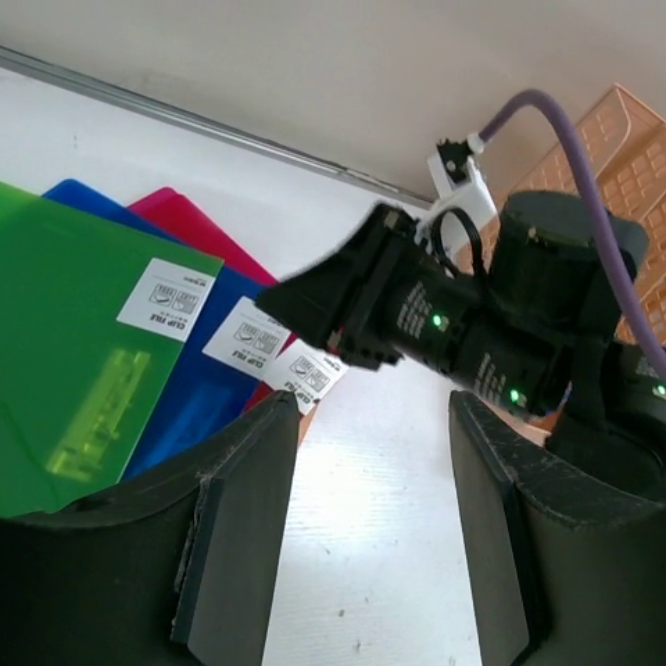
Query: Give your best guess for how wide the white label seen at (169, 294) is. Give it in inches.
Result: ~2.0in
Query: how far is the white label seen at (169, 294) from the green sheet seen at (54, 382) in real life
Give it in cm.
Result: ~10.5cm
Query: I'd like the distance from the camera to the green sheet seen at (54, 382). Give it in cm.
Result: ~35.8cm
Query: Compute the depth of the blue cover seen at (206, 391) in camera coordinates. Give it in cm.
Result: ~41.0cm
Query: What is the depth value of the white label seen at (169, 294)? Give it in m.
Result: ~0.424m
